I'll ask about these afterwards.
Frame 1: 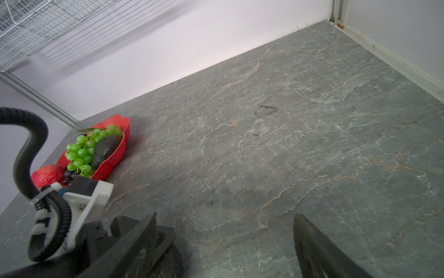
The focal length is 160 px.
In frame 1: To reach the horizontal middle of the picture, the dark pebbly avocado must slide right.
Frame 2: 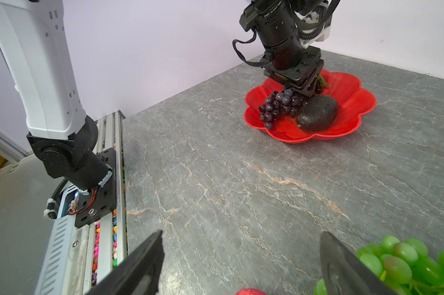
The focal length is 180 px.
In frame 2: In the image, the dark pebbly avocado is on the right.
